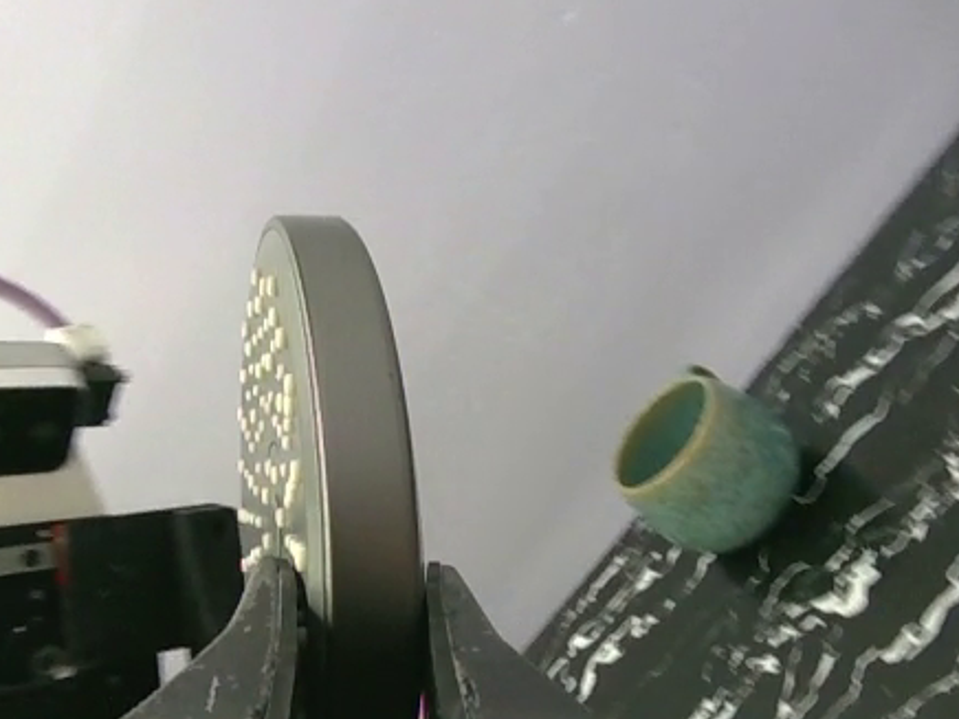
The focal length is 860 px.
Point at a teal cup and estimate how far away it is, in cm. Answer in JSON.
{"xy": [707, 460], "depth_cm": 52.1}
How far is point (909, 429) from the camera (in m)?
0.495
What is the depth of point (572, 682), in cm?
65.1
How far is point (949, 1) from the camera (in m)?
0.620
